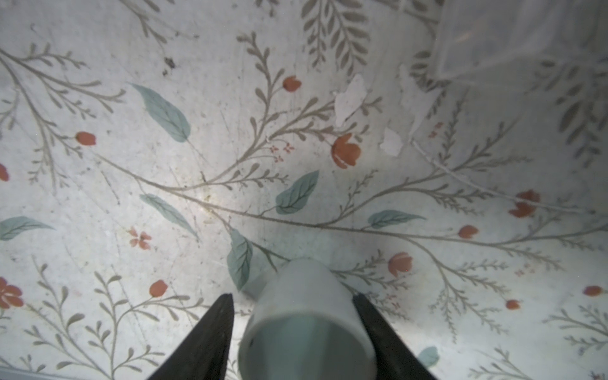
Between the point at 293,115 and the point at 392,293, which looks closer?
the point at 293,115

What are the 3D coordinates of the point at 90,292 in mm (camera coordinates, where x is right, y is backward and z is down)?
(-102, -107, 51)

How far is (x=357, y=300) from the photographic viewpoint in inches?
3.60

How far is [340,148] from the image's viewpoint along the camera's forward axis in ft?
0.286

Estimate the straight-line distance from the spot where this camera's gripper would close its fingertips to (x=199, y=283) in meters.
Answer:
0.046

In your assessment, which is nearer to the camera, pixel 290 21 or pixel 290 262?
pixel 290 21

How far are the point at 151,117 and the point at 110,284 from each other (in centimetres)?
8.2

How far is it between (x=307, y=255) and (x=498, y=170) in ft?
0.287

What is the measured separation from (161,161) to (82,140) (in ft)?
0.107

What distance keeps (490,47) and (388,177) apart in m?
0.055

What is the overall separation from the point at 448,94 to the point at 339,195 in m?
0.055

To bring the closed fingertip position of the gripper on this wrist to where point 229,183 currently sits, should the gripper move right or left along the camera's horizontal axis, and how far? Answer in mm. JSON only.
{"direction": "left", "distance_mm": 26}

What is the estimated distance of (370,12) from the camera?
7.5cm

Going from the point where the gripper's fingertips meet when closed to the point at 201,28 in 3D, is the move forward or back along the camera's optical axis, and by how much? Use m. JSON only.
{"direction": "back", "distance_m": 0.017}

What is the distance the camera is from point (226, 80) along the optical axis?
81 millimetres

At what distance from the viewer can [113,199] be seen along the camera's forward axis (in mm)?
94

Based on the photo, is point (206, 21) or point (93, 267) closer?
point (206, 21)

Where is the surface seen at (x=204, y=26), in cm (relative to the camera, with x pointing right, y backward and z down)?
(-3.2, -7.7, -5.4)

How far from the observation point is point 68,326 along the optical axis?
0.113 meters

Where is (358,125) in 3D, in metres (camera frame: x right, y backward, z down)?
(0.026, -0.085, -0.022)

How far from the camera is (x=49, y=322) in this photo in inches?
4.44

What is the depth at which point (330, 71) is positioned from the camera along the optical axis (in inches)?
3.14

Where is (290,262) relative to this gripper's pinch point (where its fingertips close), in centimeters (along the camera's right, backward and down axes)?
(0.0, -0.5, -1.7)

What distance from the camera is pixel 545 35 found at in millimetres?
75

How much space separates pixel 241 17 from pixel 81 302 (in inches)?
5.82
